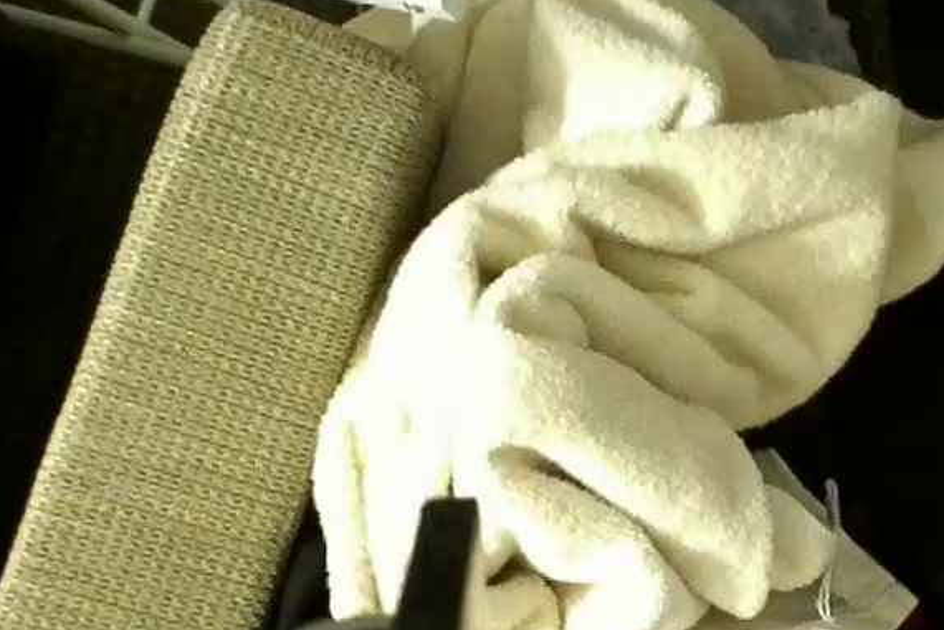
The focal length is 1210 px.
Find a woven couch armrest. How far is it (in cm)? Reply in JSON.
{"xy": [169, 356], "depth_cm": 48.6}
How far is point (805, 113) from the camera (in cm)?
56.5
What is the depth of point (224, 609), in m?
0.506
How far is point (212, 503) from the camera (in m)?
0.498
